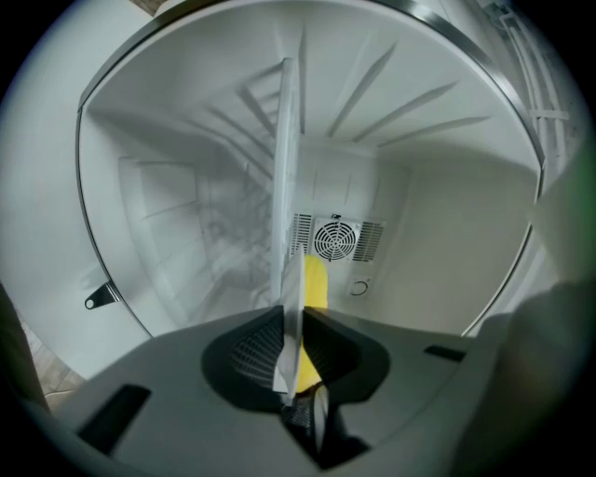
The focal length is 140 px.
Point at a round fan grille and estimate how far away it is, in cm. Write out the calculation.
Position in the image: (336, 238)
Endpoints: (314, 244), (355, 238)
Size in the image = sqrt((355 - 314)**2 + (244 - 238)**2) = 41 px
Real size ~ 8.1 cm
Depth = focal length * real size / size in the image = 140 * 8.1 / 41 = 27.7 cm
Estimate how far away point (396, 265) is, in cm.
25.0
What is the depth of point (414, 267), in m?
0.201
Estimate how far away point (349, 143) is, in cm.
18.2
